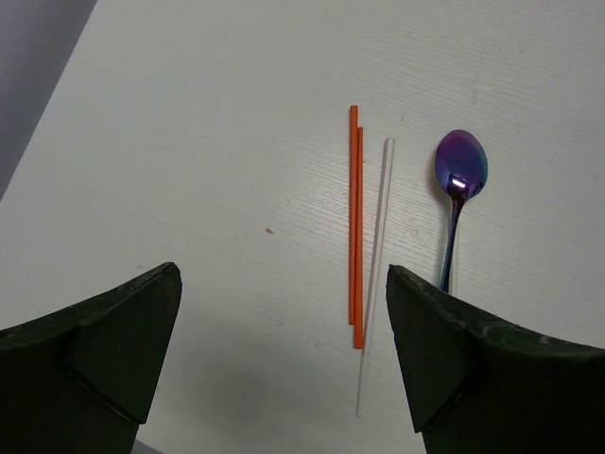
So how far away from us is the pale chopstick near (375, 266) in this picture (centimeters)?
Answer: 31.1 cm.
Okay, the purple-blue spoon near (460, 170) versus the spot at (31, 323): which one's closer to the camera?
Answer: The spot at (31, 323).
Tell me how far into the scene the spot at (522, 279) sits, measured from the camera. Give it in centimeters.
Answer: 30.0 cm.
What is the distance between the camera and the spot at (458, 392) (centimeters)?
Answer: 8.1 cm.
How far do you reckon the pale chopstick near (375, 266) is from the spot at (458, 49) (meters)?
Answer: 0.207 m.
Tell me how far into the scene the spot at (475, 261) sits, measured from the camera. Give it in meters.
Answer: 0.305 m.
